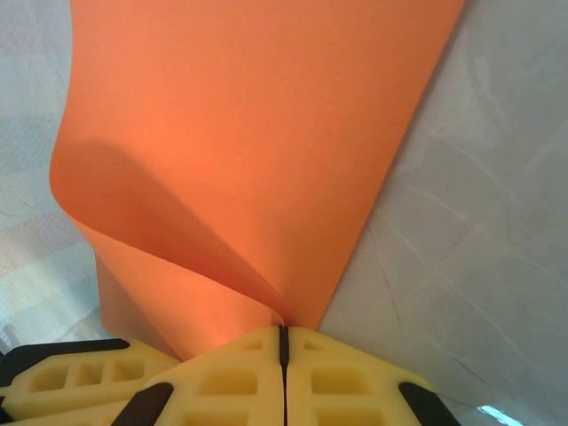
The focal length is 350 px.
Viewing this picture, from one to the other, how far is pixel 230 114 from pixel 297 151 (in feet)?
0.06

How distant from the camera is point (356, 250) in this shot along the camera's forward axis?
7.2cm

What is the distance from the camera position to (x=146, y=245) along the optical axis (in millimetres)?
111

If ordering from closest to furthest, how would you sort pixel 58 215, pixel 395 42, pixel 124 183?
1. pixel 395 42
2. pixel 124 183
3. pixel 58 215

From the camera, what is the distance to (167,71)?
80mm

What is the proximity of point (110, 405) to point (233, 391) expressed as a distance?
0.192ft

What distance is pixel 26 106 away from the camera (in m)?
0.13

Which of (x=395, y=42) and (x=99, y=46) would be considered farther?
(x=99, y=46)

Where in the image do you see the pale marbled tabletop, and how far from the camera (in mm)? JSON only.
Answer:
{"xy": [479, 231], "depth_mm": 57}

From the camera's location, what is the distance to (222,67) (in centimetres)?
7.2

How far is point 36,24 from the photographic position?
0.344ft

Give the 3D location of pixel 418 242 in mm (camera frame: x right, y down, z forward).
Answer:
(25, 5, 63)

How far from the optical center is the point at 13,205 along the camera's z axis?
0.18m

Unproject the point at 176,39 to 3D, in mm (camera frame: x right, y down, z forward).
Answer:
(-23, -38, 75)

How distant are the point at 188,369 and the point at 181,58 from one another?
0.07m

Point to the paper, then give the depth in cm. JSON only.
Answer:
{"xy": [267, 133], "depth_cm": 7.1}

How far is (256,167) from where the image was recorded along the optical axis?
76mm

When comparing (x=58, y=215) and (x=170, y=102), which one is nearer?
(x=170, y=102)

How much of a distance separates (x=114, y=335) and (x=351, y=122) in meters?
0.14
